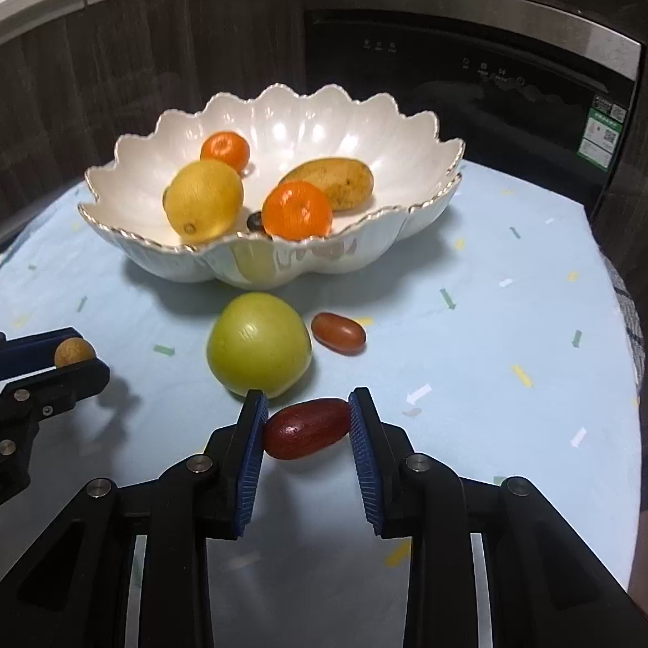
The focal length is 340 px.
[request] need distance the white scalloped bowl at pixel (288, 130) to the green apple at pixel (260, 343)
(Unit: inches)
[reply] 10.7
[request] Am I right that the green apple is wider than 1 in?
[reply] yes
[request] What's the range from the camera to the green apple in inches?
[reply] 5.4
[request] Is the dark red oblong fruit at pixel (303, 429) nearer to the camera than the white scalloped bowl, or the other way round?
[reply] dark red oblong fruit
